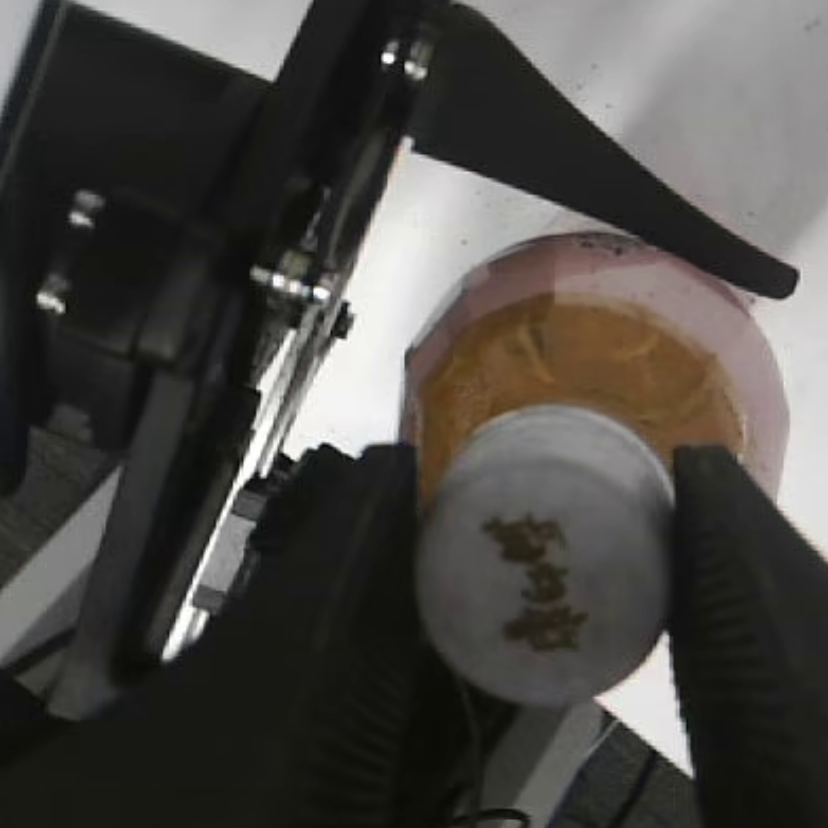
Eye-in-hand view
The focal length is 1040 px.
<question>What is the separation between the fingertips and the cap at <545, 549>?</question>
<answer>0.4 inches.</answer>
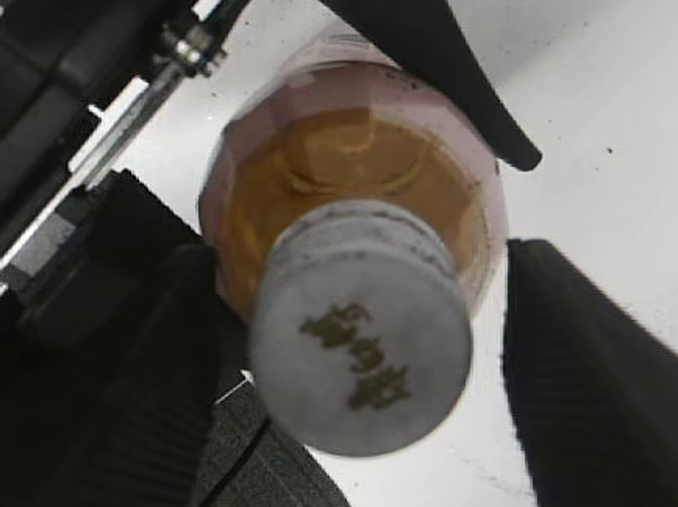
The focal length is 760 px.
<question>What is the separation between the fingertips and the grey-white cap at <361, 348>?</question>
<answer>0.9 inches.</answer>
